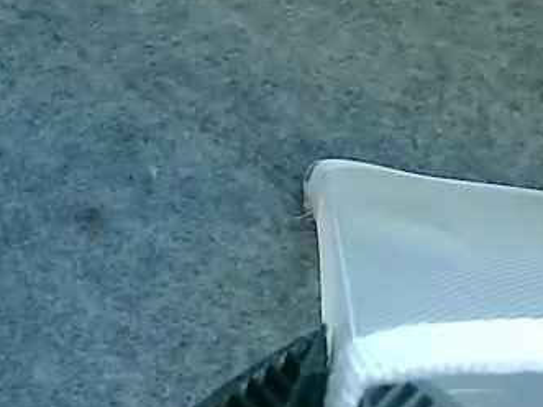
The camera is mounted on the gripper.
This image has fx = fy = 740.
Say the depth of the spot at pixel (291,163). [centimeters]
31.3 cm
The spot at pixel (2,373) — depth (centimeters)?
27.4 cm
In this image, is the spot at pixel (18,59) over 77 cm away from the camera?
no
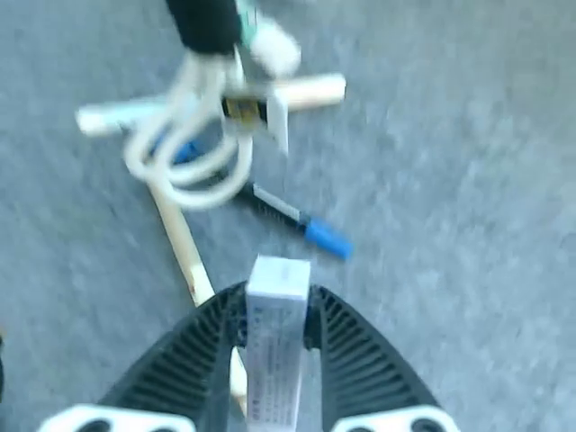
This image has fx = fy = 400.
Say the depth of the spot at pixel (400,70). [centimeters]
24.4 cm
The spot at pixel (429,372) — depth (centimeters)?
21.1 cm
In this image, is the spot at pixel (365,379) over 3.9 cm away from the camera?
yes
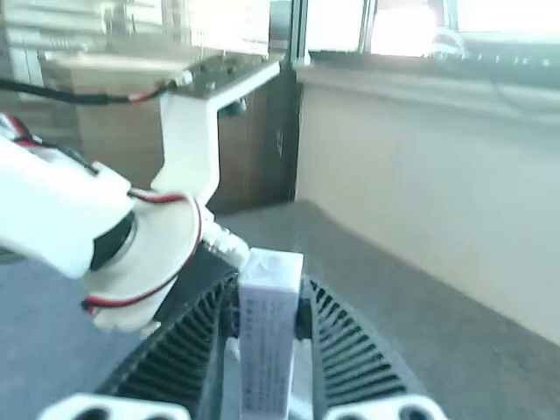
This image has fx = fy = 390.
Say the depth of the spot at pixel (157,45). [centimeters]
69.3 cm
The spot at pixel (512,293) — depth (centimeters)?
51.4 cm
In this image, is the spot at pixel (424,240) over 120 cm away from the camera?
no
